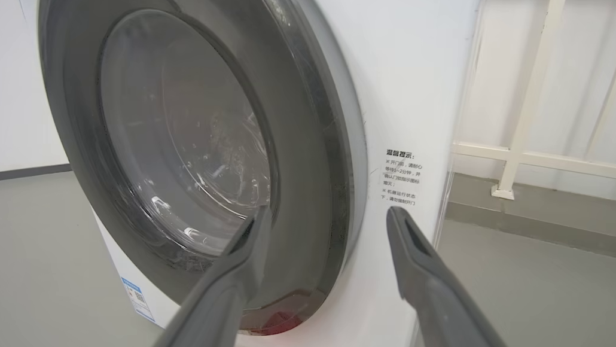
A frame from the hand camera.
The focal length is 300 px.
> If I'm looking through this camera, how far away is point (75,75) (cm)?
The distance from the camera to point (75,75) is 36 centimetres.
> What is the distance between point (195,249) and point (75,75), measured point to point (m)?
A string stretched from point (195,249) to point (75,75) would measure 0.27 metres.
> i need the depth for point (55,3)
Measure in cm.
From where the picture was taken, point (55,3) is about 31 centimetres away.
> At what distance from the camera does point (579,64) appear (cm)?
In camera coordinates, point (579,64) has a depth of 79 centimetres.
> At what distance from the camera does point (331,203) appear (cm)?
Relative to the camera, point (331,203) sits at a depth of 23 centimetres.
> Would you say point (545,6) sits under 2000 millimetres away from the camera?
Yep.
